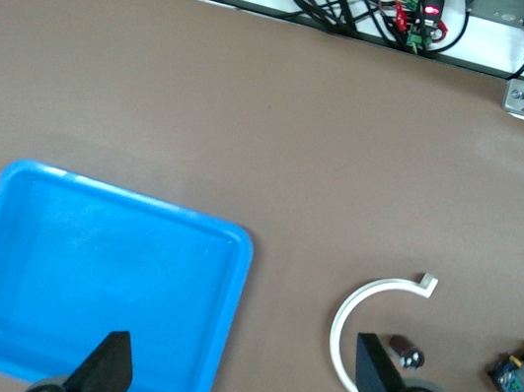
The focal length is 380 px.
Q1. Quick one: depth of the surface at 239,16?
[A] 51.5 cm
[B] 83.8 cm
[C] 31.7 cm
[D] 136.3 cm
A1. A

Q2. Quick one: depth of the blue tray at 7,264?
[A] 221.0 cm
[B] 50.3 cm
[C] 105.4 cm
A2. B

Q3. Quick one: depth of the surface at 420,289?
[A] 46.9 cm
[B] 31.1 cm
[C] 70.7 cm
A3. A

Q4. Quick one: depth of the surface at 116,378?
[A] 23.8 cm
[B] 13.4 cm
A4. B

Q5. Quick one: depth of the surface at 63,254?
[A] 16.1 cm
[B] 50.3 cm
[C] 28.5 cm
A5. B

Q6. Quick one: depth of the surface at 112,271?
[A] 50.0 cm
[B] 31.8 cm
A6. A

